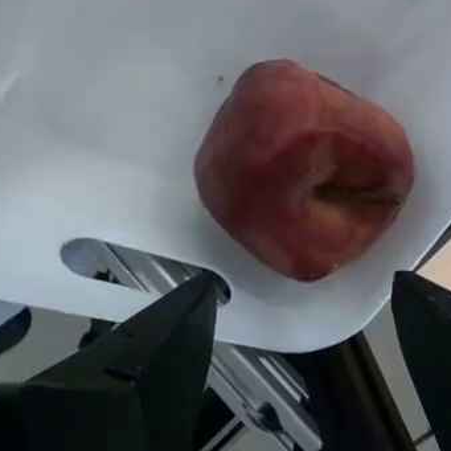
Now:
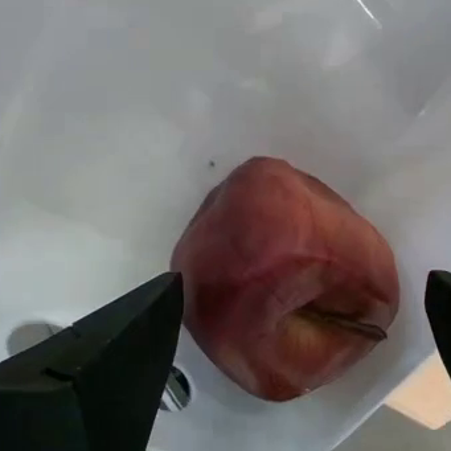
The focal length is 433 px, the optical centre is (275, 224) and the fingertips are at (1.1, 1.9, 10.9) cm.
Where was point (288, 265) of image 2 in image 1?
[301, 142]
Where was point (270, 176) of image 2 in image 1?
[275, 68]
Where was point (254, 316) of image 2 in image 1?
[276, 198]
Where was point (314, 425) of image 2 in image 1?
[345, 303]
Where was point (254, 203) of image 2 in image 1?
[263, 93]
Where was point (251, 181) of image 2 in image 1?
[258, 77]
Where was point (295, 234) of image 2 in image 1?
[304, 113]
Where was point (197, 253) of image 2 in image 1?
[216, 152]
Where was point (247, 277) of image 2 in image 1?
[265, 158]
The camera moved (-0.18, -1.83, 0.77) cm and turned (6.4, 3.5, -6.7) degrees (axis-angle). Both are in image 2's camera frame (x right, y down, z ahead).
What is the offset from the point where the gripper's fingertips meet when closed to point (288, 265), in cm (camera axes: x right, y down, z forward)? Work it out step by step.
Match in image 1: (301, 142)
Lens distortion: small
Without the rotation = (301, 142) rotated by (-6.4, -3.5, 6.7) degrees = (281, 193)
Parallax in y = 193 - 265 = -72 px
Pixels from centre = 193 - 224 = -31 px
Depth = (focal length · move down - pixels from centre · move ahead) / parallax = (433 · (-1.83) - (-31) · 0.77) / (-72) = (-792.39 - (-23.87)) / (-72) = -768.52 / (-72) = 10.7 cm
Right of the camera = (x - centre x) · depth / focal length = (288 - 275) · 10.7 / 433 = 0.3 cm
Down from the camera = (y - centre y) · depth / focal length = (265 - 224) · 10.7 / 433 = 1.0 cm
From the fingertips = (right, down, depth) - fingertips = (0.3, 1.0, 10.7) - (1.1, 1.9, 10.9) = (-0.8, -0.9, -0.2) cm
Between the fingers? yes
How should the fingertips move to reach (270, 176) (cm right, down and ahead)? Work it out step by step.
Match in image 1: (275, 68)
Lens distortion: small
Without the rotation = (275, 68) rotated by (-6.4, -3.5, 6.7) degrees = (264, 120)
Parallax in y = 120 - 176 = -56 px
Pixels from centre = 120 - 224 = -104 px
Depth = (focal length · move down - pixels from centre · move ahead) / parallax = (433 · (-1.83) - (-104) · 0.77) / (-56) = (-792.39 - (-80.08)) / (-56) = -712.31 / (-56) = 12.7 cm
Right of the camera = (x - centre x) · depth / focal length = (270 - 275) · 12.7 / 433 = -0.1 cm
Down from the camera = (y - centre y) · depth / focal length = (176 - 224) · 12.7 / 433 = -1.4 cm
From the fingertips = (right, down, depth) - fingertips = (-0.1, -1.4, 12.7) - (1.1, 1.9, 10.9) = (-1.2, -3.3, 1.8) cm
Between the fingers? no
